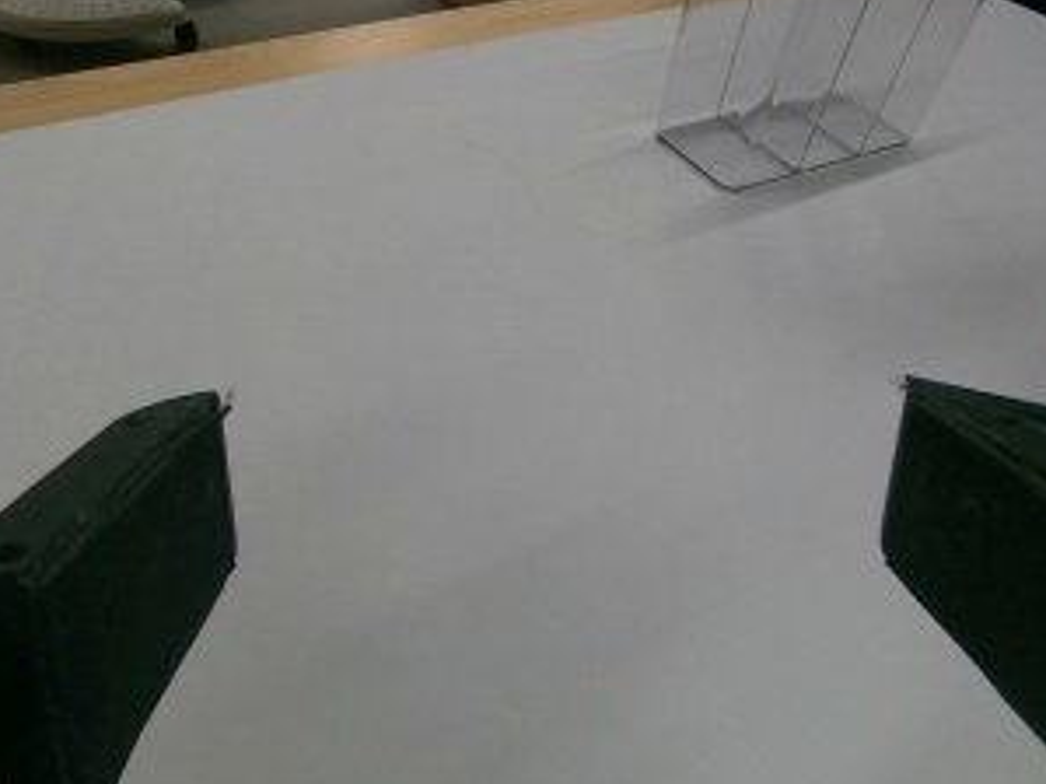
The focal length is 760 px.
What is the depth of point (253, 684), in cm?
18.3
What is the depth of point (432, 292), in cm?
28.6
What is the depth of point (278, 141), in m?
0.355
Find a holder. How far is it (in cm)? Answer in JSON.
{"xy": [816, 43], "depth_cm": 30.3}
